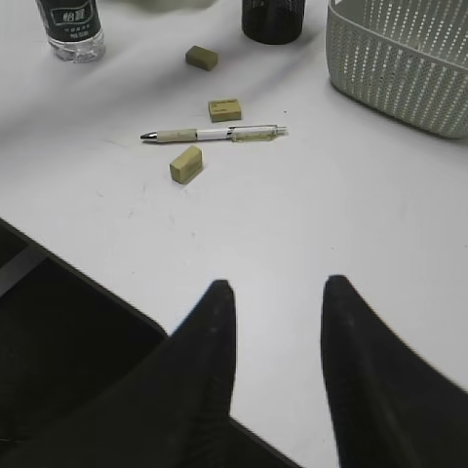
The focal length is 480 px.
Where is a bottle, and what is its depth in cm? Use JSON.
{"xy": [72, 23], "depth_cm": 50.6}
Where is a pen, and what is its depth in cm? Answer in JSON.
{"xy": [258, 132], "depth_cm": 48.8}
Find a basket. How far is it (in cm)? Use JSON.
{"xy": [430, 62], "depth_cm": 44.7}
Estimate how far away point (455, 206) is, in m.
0.451
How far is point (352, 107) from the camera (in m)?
0.531
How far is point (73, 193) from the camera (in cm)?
42.8
